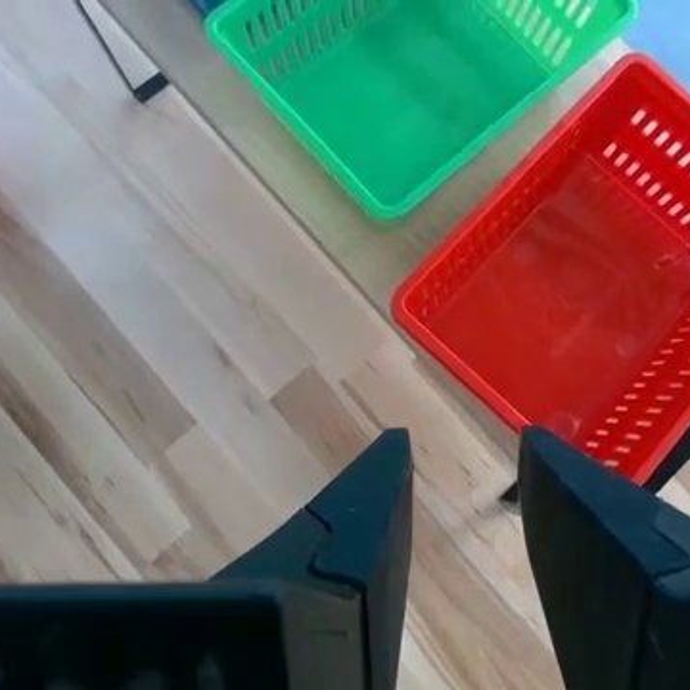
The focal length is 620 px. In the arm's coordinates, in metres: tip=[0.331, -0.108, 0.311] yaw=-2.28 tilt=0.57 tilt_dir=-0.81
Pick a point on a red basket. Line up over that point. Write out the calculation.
Red basket: pixel (612, 288)
Where the gripper would land: (398, 473)
Error right in the picture ≈ 0.099 m
Error up in the picture ≈ 0.089 m
Picture right, in the arm's axes = (cos(yaw), sin(yaw)) = (cos(-2.28), sin(-2.28)) = (-0.651, -0.759)
Picture up, in the arm's axes = (-sin(yaw), cos(yaw)) = (0.759, -0.651)
Move = error right · picture right + error up · picture up = 0.099 · (-0.651, -0.759) + 0.089 · (0.759, -0.651) = (0.003, -0.133) m
Goal = tip + move = (0.331, -0.108) + (0.003, -0.133) = (0.334, -0.241) m
Distance to move = √(0.003² + (-0.133)²) = 0.133 m
Lined up already (within 0.02 m)? 0.133 ≥ 0.02, so no
